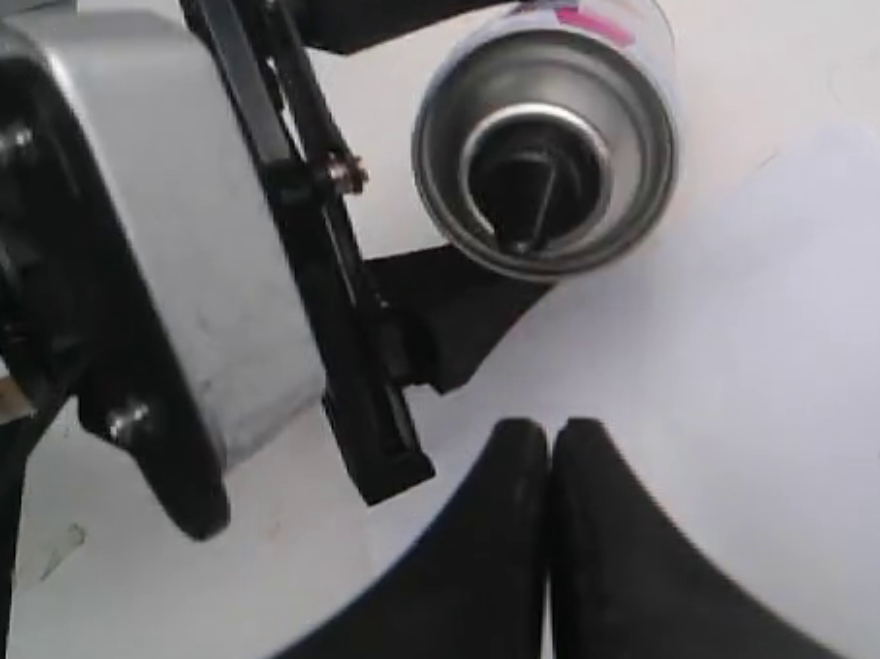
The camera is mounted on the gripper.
<question>How should the TCP move, along its own three axes, to reach the black nozzle near (534, 188) (centimeters)?</question>
<answer>Left: 0.1 centimetres, up: 1.9 centimetres and forward: 9.7 centimetres</answer>
